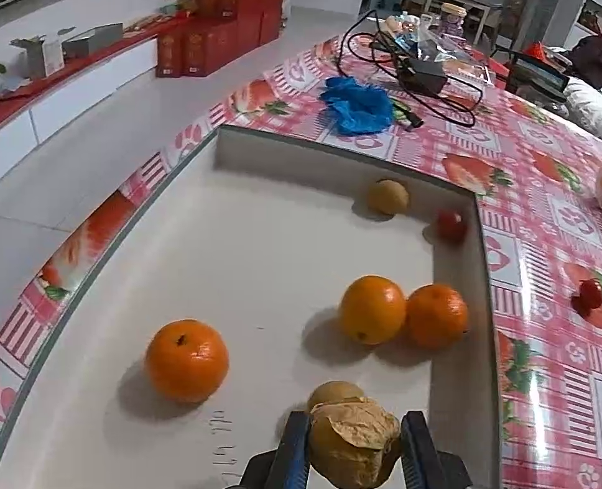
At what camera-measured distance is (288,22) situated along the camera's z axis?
135.93 inches

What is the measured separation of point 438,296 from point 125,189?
0.208m

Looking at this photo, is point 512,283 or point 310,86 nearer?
point 512,283

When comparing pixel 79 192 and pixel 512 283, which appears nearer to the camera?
pixel 512 283

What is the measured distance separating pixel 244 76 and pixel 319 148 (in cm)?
202.1

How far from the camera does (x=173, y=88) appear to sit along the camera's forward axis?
1873mm

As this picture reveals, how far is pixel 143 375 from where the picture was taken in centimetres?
17.2

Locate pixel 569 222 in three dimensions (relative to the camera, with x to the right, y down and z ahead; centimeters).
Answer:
(28.3, -3.8, 33.8)

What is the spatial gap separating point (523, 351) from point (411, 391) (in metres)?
0.091

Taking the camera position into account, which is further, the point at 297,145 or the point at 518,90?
the point at 518,90

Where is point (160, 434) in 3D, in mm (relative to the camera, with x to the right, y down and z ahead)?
(-68, 82, 151)

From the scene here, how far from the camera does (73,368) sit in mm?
165

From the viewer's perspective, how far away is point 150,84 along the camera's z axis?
190.4cm

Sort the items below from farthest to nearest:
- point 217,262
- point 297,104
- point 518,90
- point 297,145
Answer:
point 518,90 > point 297,104 > point 297,145 > point 217,262

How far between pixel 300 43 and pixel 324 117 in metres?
2.788

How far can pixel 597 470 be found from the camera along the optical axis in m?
0.145

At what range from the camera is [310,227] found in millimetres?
265

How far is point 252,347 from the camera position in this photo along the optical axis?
190 millimetres

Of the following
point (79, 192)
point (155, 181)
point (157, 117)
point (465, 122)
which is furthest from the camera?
point (157, 117)

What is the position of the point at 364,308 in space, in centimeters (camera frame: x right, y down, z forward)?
(3.0, 3.1, 18.1)

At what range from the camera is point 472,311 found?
205 mm

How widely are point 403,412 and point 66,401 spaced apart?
17.2cm

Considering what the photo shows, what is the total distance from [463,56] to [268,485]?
1.126m
